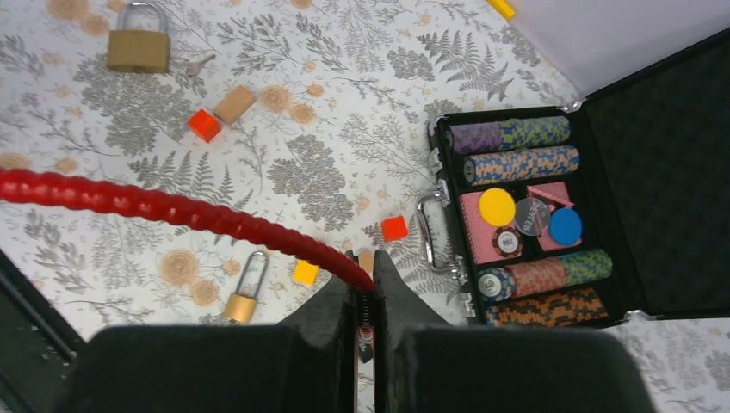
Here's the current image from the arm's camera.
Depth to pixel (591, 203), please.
50.1 centimeters.
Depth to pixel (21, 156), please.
41.3 centimeters.
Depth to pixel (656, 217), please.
45.3 centimeters.
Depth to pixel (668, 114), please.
43.9 centimeters.
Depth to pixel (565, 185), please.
51.2 centimeters.
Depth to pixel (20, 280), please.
38.7 centimeters.
